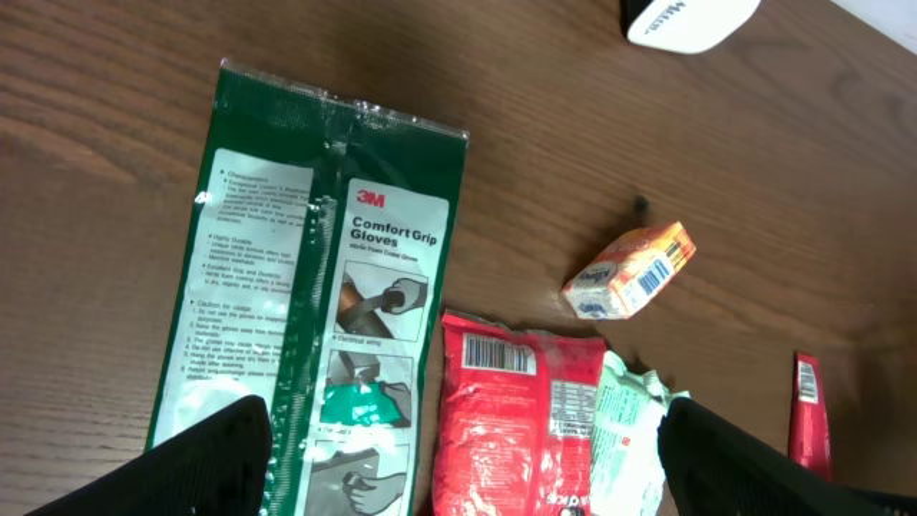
[request] Does moving the green glove pack at <325, 198> leftward, as the camera sees it, eat into the gap between it and the red stick packet at <510, 470>?
a. yes
b. no
[reply] b.
[request] To crop away whatever lies beyond the green glove pack at <325, 198>, on the side opposite the red stick packet at <510, 470>, which edge of the image would you trim, right or left?
a. left
b. right
[reply] a.
[request] Sweeping upward from the bottom border of the picture, would the green glove pack at <325, 198> be reached before the red stick packet at <510, 470>?
a. yes
b. no
[reply] b.
[request] Turn the image upside down: which of the green glove pack at <325, 198> or the red stick packet at <510, 470> would now appear higher?
a. the green glove pack
b. the red stick packet
[reply] b.
